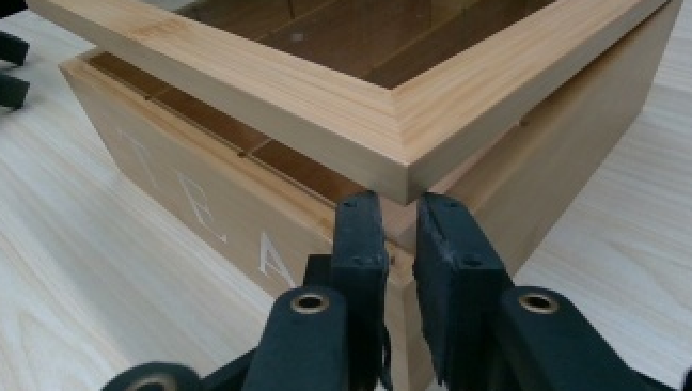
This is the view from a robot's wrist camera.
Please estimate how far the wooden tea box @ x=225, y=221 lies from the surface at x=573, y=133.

~5.7 inches.

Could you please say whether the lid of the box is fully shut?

No, the lid is partly open, with a gap showing beneath it.

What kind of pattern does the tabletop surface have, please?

Pale wood grain

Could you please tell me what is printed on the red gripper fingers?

The gripper fingers are actually black, and no printing is visible on them.

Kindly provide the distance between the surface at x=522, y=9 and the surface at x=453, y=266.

~9.6 inches.

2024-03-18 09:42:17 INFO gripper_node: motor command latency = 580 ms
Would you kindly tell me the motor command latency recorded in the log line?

580 ms

